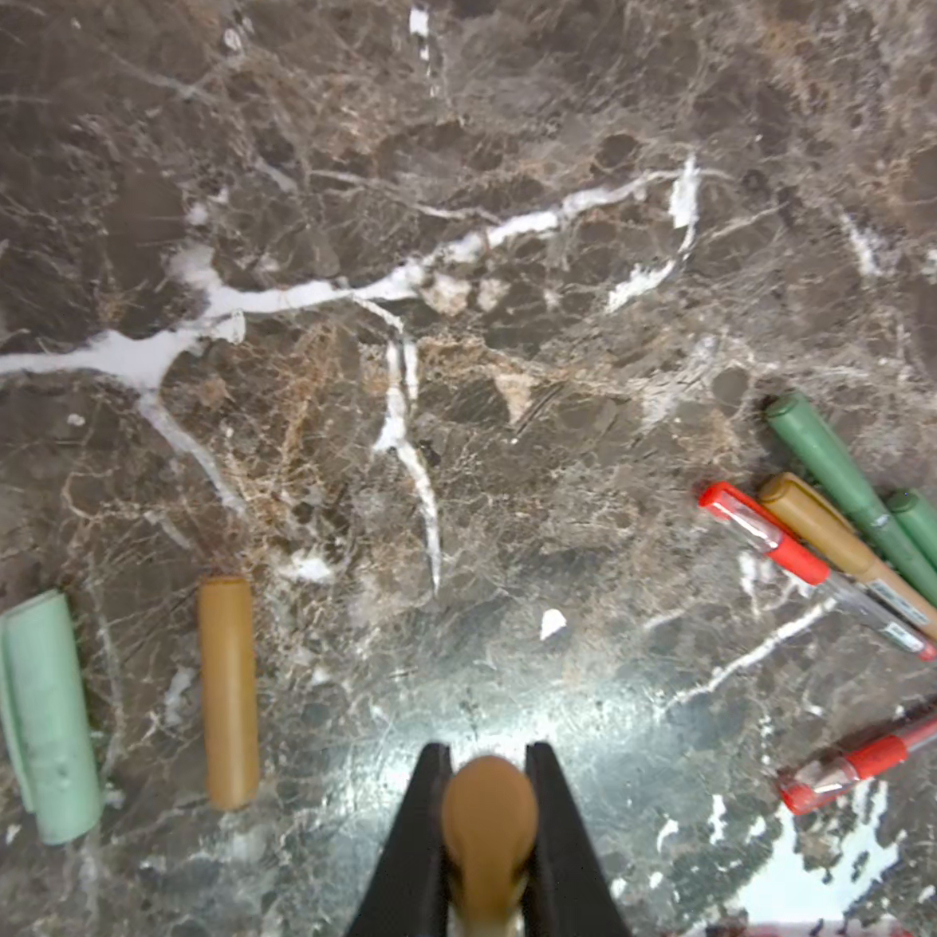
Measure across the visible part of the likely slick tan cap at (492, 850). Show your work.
Physical size ≈ 1.1 cm
Edges: (446, 850), (533, 850)
Apparent size = 533 - 446 = 87 px
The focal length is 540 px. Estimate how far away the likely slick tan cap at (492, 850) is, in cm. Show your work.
Depth = focal length * physical size / apparent size = 540 * 1.1 / 87 = 6.8 cm
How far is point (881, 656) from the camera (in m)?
0.24
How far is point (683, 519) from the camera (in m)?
0.20
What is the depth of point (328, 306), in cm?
15.0
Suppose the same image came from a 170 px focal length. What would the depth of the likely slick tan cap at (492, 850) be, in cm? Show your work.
Depth = focal length * physical size / apparent size = 170 * 1.1 / 87 = 2.1 cm
